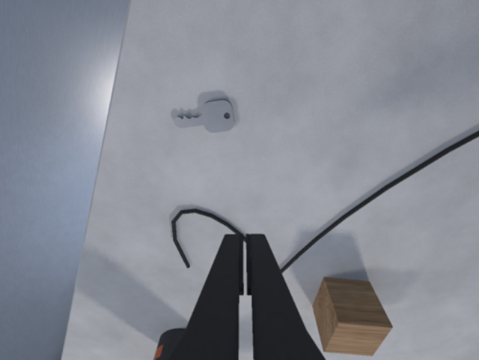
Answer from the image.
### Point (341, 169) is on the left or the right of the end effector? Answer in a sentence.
Relative to the gripper, point (341, 169) is on the right.

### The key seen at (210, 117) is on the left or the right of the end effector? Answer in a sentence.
Relative to the gripper, the key seen at (210, 117) is on the left.

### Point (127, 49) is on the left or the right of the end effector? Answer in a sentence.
Relative to the gripper, point (127, 49) is on the left.

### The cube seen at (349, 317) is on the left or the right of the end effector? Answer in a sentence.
Relative to the gripper, the cube seen at (349, 317) is on the right.

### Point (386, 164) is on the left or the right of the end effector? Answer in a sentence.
Relative to the gripper, point (386, 164) is on the right.

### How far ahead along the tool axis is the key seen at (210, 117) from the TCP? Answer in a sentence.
The remaining forward travel before the fingers are even with the key seen at (210, 117) is 8.0 centimetres.

